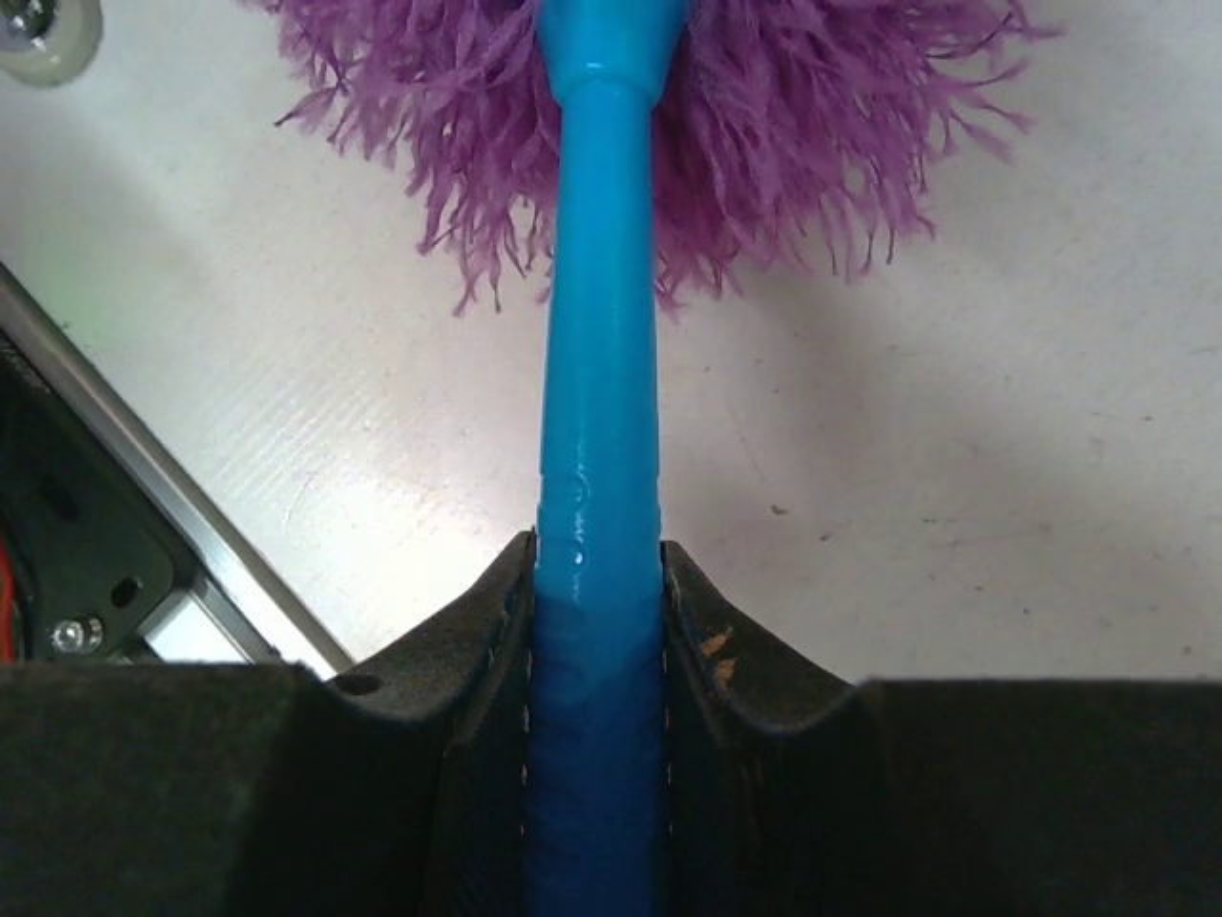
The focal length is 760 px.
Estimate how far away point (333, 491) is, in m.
0.224
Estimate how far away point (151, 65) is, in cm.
23.5
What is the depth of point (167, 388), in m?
0.231
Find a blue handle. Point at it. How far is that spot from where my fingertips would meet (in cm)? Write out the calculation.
Where the fingertips would meet: pixel (600, 554), depth ≈ 14.9 cm
Blue handle: pixel (596, 765), depth ≈ 10.0 cm
Forward = object depth − fingertip depth = 10.0 − 14.9 = -4.9 cm
Right of the fingertips ≈ 0.0 cm
Down from the fingertips ≈ 2.2 cm
Total distance = √(forward² + right² + down²) = √((-4.9)² + 0.0² + 2.2²) = 5.4 cm
